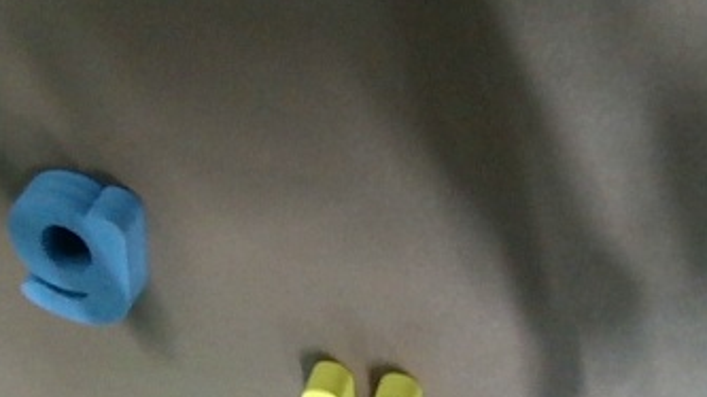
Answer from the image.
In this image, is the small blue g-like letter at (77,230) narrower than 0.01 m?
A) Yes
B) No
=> B)
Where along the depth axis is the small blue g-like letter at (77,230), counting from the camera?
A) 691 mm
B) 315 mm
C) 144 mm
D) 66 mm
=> C)
